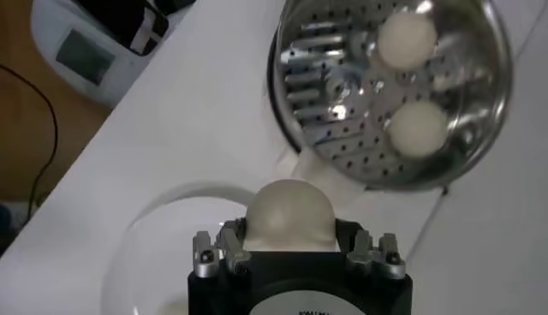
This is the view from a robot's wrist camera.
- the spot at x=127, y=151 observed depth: 472 mm
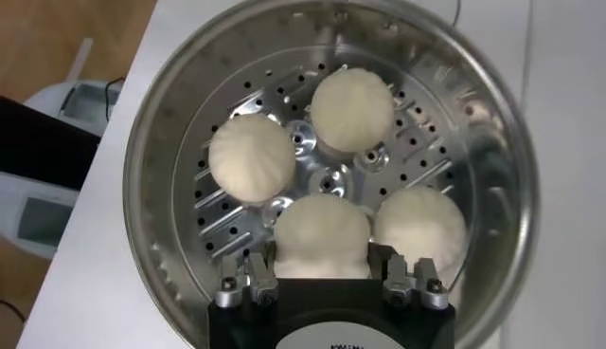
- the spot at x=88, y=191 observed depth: 428 mm
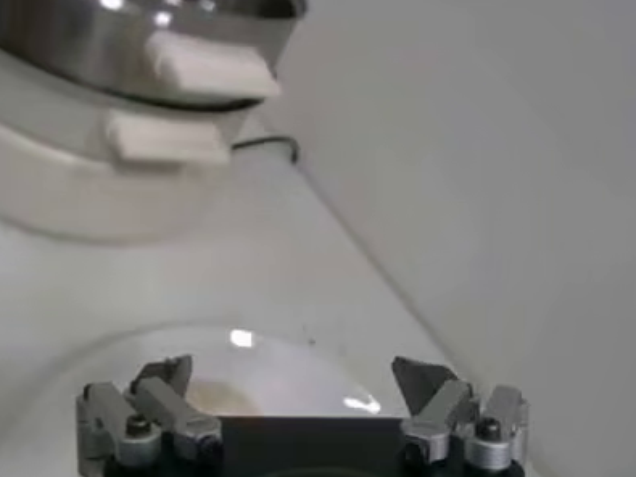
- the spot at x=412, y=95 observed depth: 594 mm
